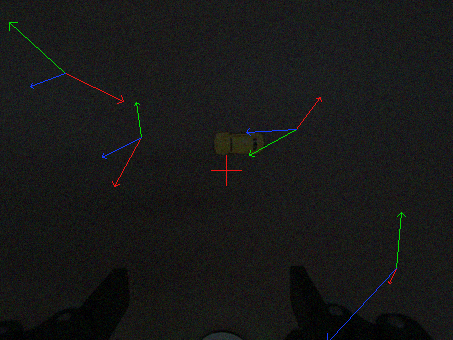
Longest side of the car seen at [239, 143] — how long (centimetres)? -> ~10.5 cm
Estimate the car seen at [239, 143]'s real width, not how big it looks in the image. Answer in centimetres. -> ~4.5 cm
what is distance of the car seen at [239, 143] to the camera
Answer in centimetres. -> ~55.3 cm
